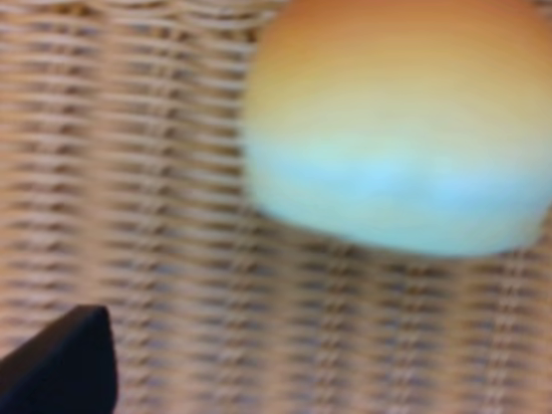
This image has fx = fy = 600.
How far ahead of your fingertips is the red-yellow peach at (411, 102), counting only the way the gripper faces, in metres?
Close to 0.012 metres.
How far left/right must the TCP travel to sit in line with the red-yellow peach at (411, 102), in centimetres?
Roughly 1.3 centimetres right for the red-yellow peach at (411, 102).
